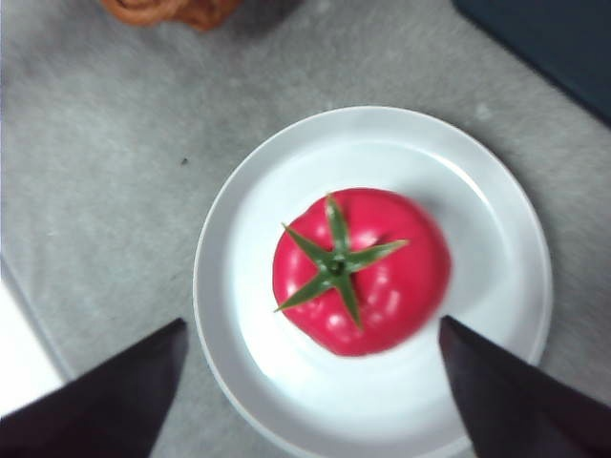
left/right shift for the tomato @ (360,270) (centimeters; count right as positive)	+1.9
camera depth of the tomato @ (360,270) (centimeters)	18.1
